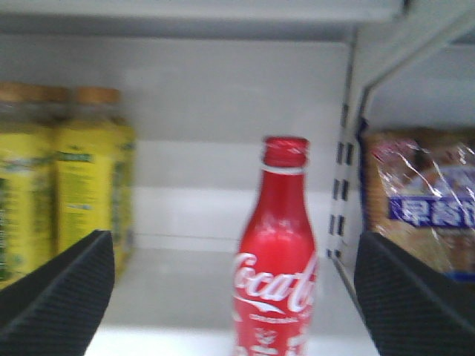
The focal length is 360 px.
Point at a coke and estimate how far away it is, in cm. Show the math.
Location: (276, 262)
Edges: (240, 246), (315, 246)
Span in pixels = 315 - 240 = 75 px
True span ~ 4.7 cm
Distance from the camera = focal length * true span / span in pixels = 360 * 4.7 / 75 = 22.6 cm
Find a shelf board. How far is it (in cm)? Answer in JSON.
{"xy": [171, 304], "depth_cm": 36.9}
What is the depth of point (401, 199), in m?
0.39
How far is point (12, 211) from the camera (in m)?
0.30
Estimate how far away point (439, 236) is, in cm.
37.8
